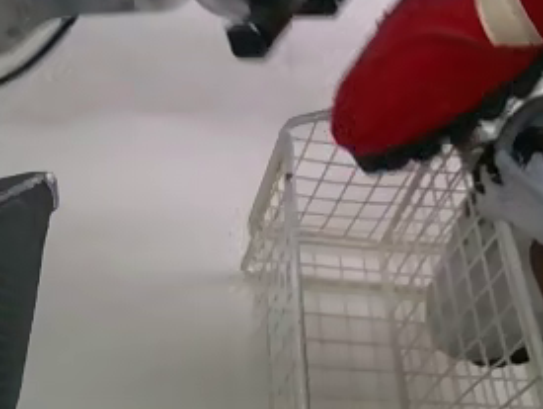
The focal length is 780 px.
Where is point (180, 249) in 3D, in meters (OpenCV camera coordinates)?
(-0.044, 0.022, 0.375)

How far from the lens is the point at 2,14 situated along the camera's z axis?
0.274 m

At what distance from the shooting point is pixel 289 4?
0.849 feet

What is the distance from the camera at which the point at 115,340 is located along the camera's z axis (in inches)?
13.39

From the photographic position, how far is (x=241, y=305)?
363mm

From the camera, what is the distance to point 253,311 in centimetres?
36.3

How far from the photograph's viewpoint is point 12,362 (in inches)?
3.39

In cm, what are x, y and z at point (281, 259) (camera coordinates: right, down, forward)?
(0.5, 2.7, 38.3)

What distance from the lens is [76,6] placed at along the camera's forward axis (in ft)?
0.914

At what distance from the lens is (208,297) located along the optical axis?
0.362 metres

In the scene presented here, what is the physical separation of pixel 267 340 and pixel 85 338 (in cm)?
8.1

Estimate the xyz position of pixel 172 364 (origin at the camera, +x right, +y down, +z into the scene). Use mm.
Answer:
(-43, 70, 339)

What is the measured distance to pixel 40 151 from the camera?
0.389m
